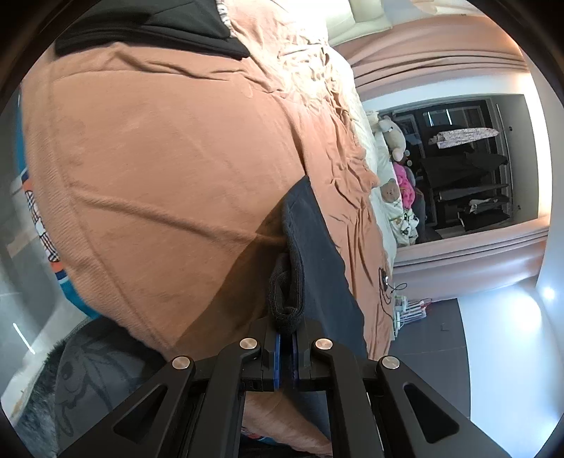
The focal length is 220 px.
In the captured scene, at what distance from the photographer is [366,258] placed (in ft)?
2.521

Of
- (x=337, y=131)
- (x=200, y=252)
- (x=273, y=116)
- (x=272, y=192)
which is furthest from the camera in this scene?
(x=337, y=131)

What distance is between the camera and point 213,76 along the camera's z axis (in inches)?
8.59

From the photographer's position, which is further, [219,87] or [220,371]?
[219,87]

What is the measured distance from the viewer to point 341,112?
81.2cm

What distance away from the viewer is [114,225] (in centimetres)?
11.8

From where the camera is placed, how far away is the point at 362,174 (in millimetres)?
908

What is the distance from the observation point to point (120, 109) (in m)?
0.118

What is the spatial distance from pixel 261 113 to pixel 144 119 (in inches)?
8.59

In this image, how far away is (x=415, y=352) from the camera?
5.104ft

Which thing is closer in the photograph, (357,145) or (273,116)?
(273,116)

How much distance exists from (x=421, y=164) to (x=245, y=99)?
213.2cm

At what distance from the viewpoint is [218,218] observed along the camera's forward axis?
8.15 inches

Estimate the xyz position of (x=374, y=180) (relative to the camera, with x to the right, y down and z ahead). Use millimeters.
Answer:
(415, -303, 929)

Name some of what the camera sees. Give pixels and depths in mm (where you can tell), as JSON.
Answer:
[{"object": "dark navy small garment", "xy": [316, 253]}, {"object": "salmon-brown blanket", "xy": [158, 169], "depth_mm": 154}, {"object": "wardrobe", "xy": [465, 169], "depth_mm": 1471}, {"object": "grey rug", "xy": [36, 420]}, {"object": "black garment", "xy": [147, 31]}]

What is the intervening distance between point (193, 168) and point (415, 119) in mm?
2791

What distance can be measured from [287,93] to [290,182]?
27.1 cm

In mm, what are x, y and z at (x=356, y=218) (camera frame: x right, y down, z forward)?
(246, -94, 732)
